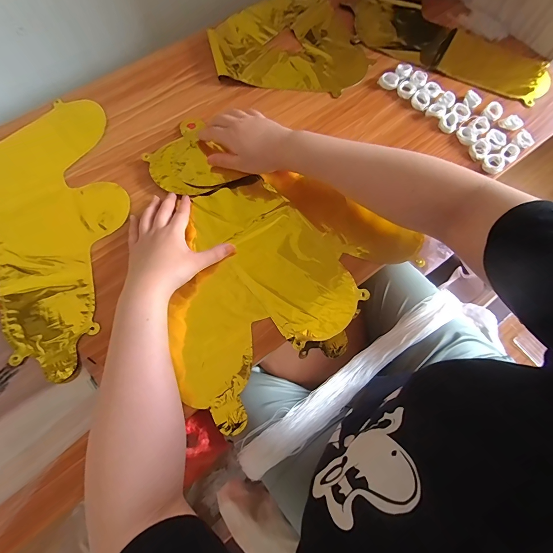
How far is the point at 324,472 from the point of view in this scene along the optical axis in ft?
1.072

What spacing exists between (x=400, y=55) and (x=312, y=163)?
357 mm

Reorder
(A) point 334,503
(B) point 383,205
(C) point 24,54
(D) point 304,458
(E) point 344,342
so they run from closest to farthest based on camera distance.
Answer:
(A) point 334,503
(B) point 383,205
(E) point 344,342
(D) point 304,458
(C) point 24,54

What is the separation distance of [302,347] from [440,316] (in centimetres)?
34.9

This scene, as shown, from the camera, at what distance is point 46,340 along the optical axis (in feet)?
1.243

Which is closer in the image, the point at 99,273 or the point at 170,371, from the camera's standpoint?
the point at 170,371

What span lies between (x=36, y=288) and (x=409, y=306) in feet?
2.052

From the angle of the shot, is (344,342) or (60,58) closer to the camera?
(344,342)

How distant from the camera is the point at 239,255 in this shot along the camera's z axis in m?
0.420

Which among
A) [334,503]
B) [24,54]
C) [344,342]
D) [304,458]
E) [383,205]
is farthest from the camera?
[24,54]

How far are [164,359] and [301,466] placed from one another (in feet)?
1.084

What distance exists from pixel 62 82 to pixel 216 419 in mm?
779

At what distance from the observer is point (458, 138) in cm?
49.5

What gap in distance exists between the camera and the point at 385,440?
30.1 centimetres

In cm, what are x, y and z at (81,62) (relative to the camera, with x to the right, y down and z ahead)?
(-43.2, -47.5, 67.7)

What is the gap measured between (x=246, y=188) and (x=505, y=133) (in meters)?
0.433

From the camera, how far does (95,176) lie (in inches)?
18.41

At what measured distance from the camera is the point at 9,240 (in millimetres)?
429

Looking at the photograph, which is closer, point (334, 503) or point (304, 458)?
point (334, 503)

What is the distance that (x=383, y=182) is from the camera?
1.228 feet

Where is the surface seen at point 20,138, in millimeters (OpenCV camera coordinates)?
(-398, -215, 473)

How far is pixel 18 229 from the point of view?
1.422ft

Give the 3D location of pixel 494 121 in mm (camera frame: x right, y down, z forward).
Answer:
(359, -255, 501)
